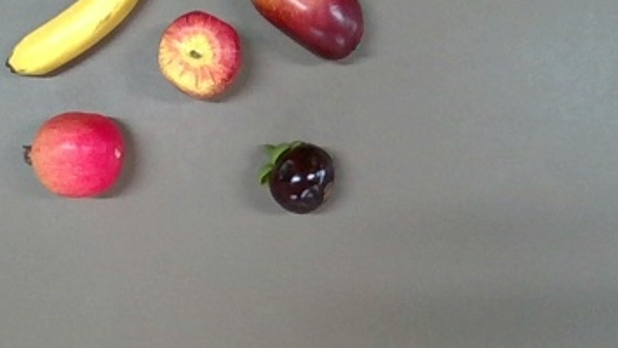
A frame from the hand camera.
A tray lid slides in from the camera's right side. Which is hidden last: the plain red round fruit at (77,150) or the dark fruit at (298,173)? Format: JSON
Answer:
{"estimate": "the plain red round fruit"}
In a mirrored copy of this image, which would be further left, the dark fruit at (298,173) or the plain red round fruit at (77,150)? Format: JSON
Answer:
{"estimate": "the dark fruit"}
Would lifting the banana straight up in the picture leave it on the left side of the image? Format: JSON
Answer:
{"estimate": "yes"}
